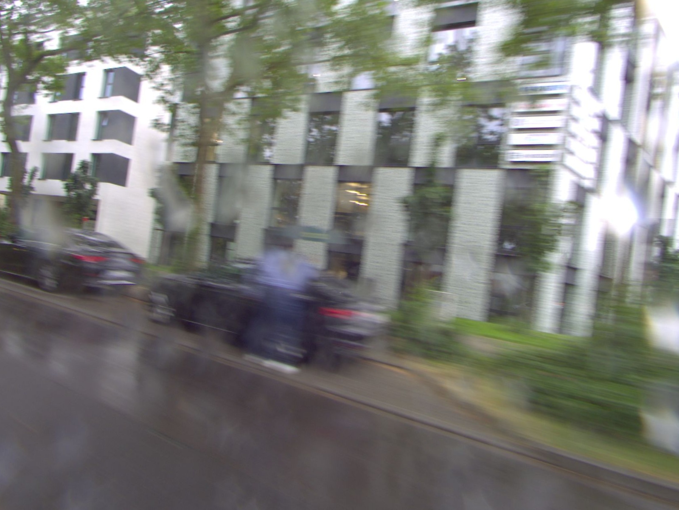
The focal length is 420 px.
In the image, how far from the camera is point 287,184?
25.4 meters

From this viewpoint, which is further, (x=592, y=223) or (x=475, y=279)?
(x=592, y=223)

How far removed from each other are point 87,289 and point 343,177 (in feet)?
44.3

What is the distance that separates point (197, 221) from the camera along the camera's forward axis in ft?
37.2

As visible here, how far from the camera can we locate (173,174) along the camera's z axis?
2222 centimetres

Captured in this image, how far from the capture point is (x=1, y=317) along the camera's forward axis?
655cm

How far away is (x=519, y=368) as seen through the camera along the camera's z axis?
6.33 m

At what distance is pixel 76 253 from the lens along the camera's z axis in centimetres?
910

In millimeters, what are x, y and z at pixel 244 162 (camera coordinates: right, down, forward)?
(-5614, -5211, 24795)

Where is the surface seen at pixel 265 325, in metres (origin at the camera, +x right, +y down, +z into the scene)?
(-1.01, 0.94, 5.74)

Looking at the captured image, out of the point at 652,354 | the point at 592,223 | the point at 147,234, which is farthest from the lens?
the point at 147,234

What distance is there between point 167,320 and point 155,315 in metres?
0.33

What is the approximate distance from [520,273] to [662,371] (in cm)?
1329

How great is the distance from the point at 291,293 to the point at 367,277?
48.9 ft

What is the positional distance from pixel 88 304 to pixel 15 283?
10.4ft

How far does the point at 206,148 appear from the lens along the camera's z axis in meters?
11.3

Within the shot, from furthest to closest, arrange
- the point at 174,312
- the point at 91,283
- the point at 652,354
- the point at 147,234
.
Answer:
the point at 147,234, the point at 91,283, the point at 174,312, the point at 652,354

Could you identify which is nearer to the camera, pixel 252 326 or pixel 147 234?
pixel 252 326

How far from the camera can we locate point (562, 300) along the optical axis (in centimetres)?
1870

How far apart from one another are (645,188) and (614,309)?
1.84 meters

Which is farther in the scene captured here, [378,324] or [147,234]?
[147,234]

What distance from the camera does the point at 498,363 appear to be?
21.6 ft

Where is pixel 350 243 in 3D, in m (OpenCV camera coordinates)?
(0.56, -0.53, 20.99)
